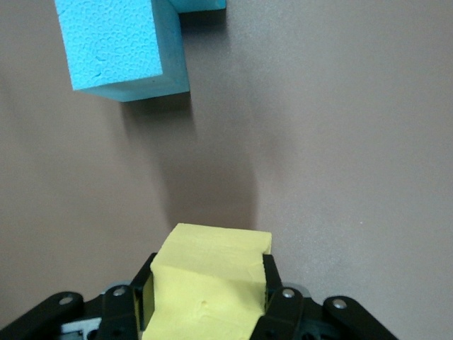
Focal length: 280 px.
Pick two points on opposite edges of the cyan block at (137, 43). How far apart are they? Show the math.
Real size ≈ 8.0 cm
Opposite edges: (66, 54), (181, 37)
Size in the image = sqrt((181 - 66)^2 + (54 - 37)^2) = 116 px
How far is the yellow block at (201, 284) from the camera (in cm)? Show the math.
Real size ≈ 5.2 cm
Opposite edges: (154, 280), (265, 291)
Size in the image = sqrt((265 - 154)^2 + (291 - 280)^2) = 112 px
Depth = focal length * real size / size in the image = 280 * 5.2 / 112 = 13.0 cm
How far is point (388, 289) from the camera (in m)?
0.219
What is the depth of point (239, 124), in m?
0.217
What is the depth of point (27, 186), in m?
0.250
